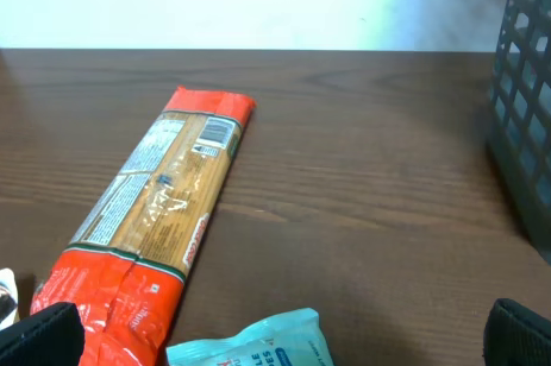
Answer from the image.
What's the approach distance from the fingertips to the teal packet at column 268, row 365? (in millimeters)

55

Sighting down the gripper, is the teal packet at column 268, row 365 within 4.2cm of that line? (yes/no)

no

